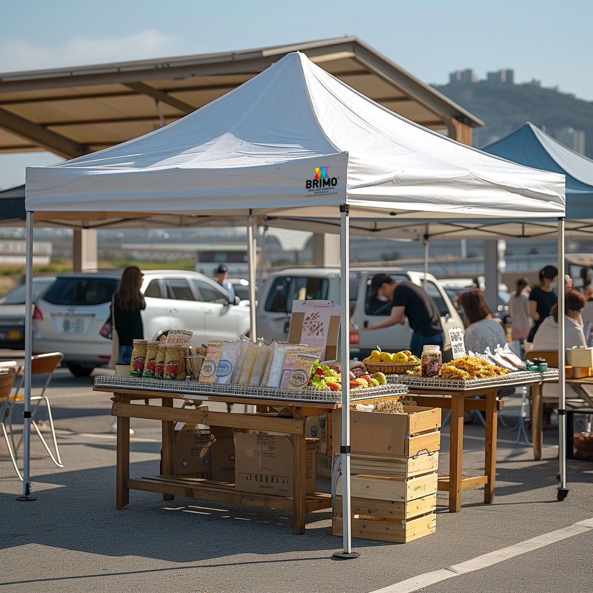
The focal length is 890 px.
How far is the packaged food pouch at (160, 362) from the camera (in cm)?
684.8
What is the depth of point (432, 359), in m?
7.219
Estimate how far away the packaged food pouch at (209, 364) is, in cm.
656.2
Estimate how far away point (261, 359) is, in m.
6.418
